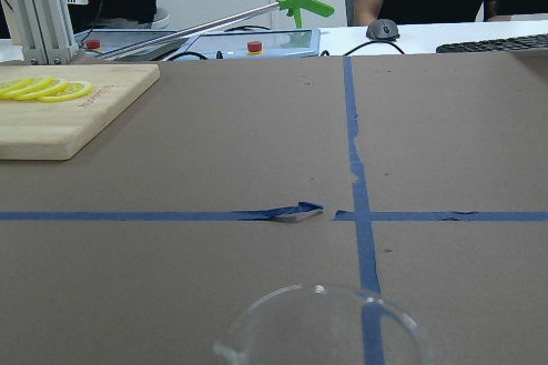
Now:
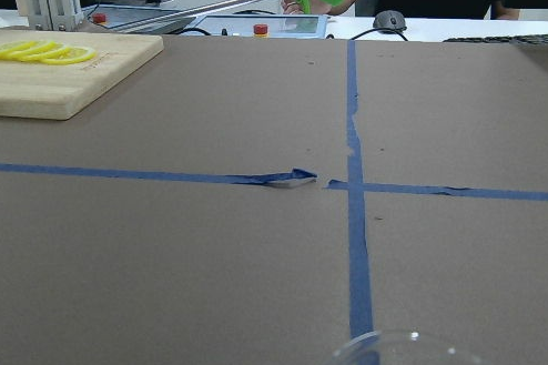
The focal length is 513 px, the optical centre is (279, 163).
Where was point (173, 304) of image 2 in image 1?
[187, 357]
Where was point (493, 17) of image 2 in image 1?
[485, 18]
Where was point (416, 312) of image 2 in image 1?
[432, 353]
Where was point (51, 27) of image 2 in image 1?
[46, 60]
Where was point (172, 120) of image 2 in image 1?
[173, 154]
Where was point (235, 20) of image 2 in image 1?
[229, 38]
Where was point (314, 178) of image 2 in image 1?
[320, 209]
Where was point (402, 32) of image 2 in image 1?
[395, 41]
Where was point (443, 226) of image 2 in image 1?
[453, 255]
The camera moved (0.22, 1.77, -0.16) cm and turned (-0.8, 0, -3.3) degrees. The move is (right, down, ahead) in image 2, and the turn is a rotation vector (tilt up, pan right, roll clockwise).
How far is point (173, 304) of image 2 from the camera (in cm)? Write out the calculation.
In image 1: (187, 357)
Lens distortion: small
Without the rotation = (187, 357) rotated by (0.8, 0, 3.3) degrees = (177, 343)
Parallax in y = 343 - 304 = 39 px
Pixels from centre = 343 - 163 = 180 px
Depth = (focal length * move down - pixels from centre * move ahead) / parallax = (513 * 1.77 - 180 * (-0.16)) / 39 = (908.01 - (-28.8)) / 39 = 936.81 / 39 = 24.0 cm
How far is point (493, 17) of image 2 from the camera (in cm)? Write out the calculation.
In image 1: (485, 18)
Lens distortion: small
Without the rotation = (485, 18) rotated by (0.8, 0, 3.3) degrees = (494, 22)
Parallax in y = 22 - 17 = 5 px, too small to triangulate
Depth by eye: about 158.0 cm
